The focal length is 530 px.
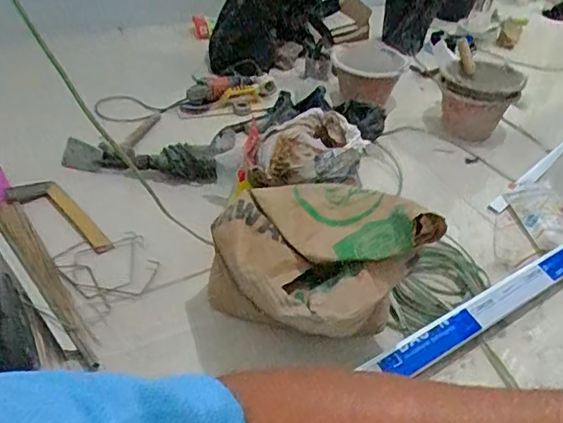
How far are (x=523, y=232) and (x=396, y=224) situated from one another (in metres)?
0.589

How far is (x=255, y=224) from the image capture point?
3.035 ft

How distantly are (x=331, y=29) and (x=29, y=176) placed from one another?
1262 mm

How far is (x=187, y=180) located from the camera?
1.387 meters

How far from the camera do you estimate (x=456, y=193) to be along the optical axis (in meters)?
1.630

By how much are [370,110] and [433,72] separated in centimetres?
52.4

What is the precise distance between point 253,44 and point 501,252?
39.50 inches

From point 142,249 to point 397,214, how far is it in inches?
24.01

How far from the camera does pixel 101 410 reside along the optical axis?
222 millimetres

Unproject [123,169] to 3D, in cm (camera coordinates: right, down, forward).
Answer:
(-41.8, -11.1, 139.7)

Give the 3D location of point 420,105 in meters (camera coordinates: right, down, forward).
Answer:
(0.457, -0.347, 1.733)

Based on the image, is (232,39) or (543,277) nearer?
(543,277)

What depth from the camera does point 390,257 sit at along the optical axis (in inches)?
33.61

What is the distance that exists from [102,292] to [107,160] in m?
0.436

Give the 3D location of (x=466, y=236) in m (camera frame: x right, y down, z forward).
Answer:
(0.463, 0.064, 1.319)

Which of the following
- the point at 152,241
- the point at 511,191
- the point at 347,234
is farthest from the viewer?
the point at 511,191

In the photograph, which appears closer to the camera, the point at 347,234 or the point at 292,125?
the point at 347,234

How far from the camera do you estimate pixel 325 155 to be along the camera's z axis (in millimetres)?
1063

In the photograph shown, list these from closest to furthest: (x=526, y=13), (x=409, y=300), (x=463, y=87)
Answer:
(x=409, y=300), (x=463, y=87), (x=526, y=13)

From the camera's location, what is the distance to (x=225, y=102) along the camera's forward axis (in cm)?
165.8

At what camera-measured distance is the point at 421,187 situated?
1640 millimetres

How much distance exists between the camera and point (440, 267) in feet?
3.844

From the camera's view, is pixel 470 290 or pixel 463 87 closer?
pixel 470 290
